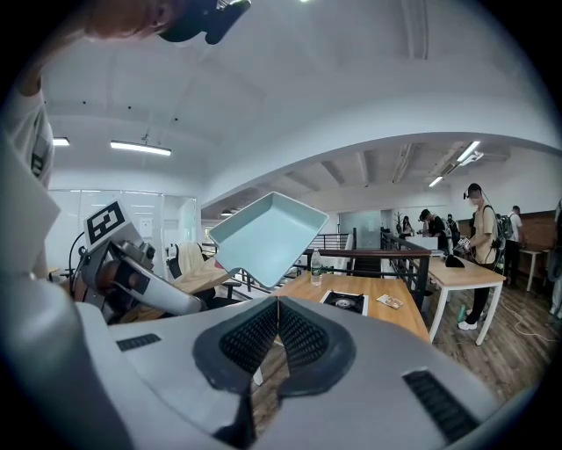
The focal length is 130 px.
In this picture, how far from the camera is the stove at (344, 301)? Measure in m. Reply in plain English.
The stove at (344, 301) appears at a camera distance of 0.63 m.
Is distance camera to the pan at (263, 233) smaller than 0.5 m?
Yes.
Which is nearer to us in this shot, the spot at pixel (239, 109) or the spot at pixel (378, 210)? Reply in plain English.
Between the spot at pixel (239, 109) and the spot at pixel (378, 210), the lens is nearest to the spot at pixel (239, 109).
distance from camera to the spot at pixel (343, 238)? Measure in m. Reply in plain English.
The z-distance from the camera to the spot at pixel (343, 238) is 6.01 m.
From the camera, how far is the spot at pixel (349, 208)? Measure in m. Reply in plain English.
The distance from the camera to the spot at pixel (349, 208) is 5.96 m.
What's the depth to the spot at pixel (196, 210)? Measure in m. Reply in plain English.
From the lens, the spot at pixel (196, 210) is about 3.35 m away.
